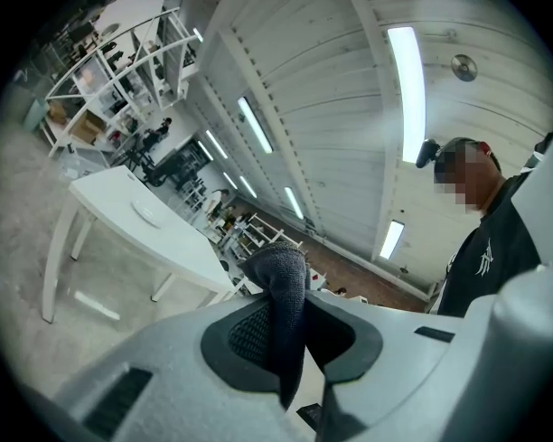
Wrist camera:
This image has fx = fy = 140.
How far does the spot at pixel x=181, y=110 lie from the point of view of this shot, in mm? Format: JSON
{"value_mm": 4293}

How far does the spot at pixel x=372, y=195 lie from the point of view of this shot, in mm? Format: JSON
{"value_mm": 2200}

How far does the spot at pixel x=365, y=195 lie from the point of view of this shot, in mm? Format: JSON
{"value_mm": 2346}

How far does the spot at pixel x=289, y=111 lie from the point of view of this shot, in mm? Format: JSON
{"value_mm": 2121}

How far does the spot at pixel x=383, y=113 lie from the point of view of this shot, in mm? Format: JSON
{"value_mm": 1082}

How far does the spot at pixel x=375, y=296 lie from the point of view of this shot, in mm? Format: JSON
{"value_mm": 2965}

